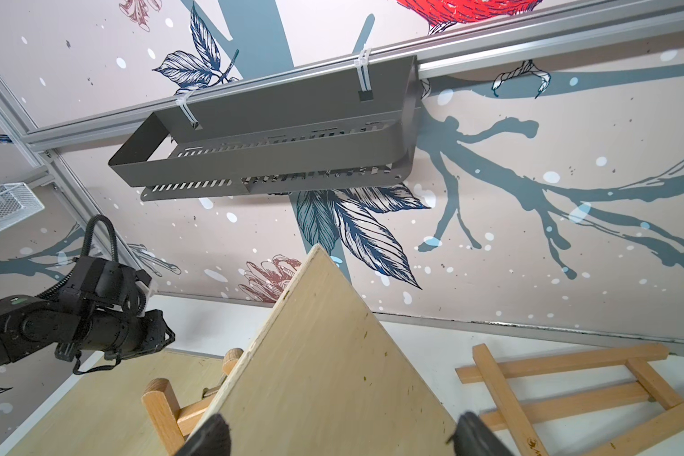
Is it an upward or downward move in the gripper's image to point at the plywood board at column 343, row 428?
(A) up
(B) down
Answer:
B
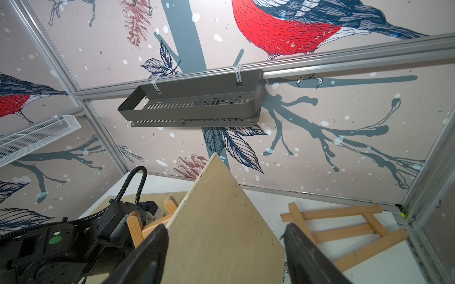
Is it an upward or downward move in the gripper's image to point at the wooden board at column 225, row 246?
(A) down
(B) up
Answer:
A
